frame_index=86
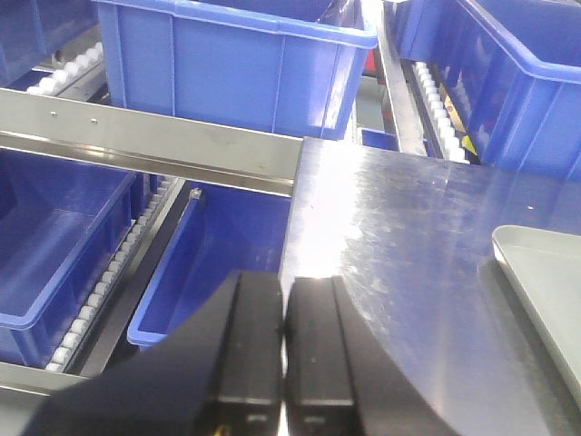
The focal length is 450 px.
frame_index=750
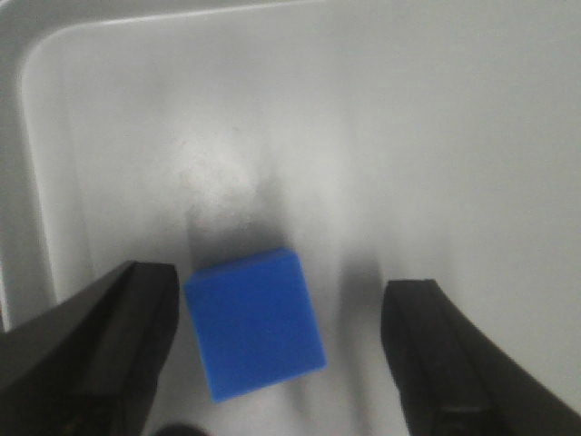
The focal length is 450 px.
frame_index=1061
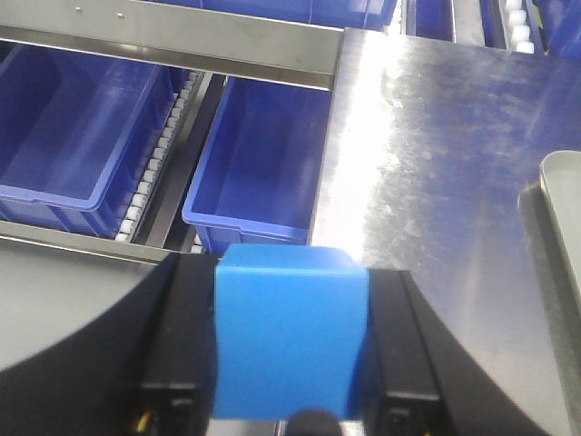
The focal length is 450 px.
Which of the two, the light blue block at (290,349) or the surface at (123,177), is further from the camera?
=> surface at (123,177)
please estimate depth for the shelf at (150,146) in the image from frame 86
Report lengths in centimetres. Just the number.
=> 62.9
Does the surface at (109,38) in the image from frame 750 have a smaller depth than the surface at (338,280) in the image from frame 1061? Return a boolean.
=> False
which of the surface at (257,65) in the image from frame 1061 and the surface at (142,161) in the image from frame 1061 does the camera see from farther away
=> surface at (142,161) in the image from frame 1061
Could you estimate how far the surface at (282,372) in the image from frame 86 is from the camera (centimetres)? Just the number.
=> 8.4
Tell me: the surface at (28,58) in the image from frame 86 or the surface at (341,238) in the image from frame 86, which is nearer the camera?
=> surface at (341,238) in the image from frame 86
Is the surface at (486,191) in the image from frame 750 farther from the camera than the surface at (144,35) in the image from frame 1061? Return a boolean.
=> False
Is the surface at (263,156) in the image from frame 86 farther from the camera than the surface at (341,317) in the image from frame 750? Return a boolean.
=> True
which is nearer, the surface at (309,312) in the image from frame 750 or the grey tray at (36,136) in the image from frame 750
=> surface at (309,312) in the image from frame 750
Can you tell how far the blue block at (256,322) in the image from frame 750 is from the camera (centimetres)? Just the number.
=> 13.1
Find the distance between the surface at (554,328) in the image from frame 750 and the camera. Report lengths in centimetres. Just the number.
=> 18.7
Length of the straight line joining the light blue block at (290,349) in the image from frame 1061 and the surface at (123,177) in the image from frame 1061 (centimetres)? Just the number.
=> 92.5
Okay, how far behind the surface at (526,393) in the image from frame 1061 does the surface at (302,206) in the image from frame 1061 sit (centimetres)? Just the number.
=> 74.0
